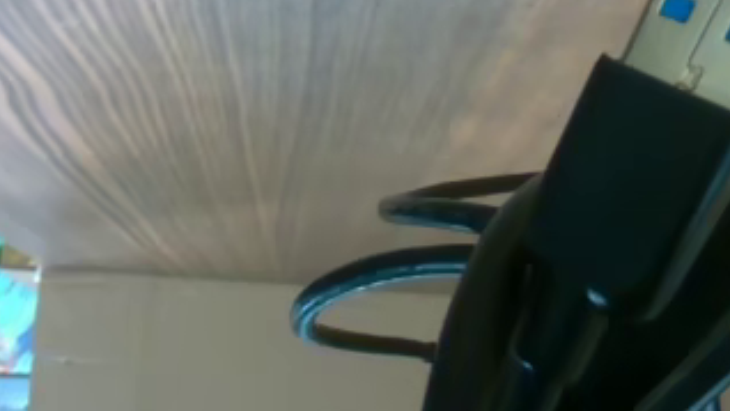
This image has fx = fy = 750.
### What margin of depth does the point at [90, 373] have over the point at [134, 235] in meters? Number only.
0.169

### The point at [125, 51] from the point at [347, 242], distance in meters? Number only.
0.373

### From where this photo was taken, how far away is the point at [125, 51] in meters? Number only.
0.378

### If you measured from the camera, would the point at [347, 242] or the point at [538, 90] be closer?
point at [538, 90]

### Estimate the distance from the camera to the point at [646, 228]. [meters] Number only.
0.083

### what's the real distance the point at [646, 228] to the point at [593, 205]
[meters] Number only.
0.007

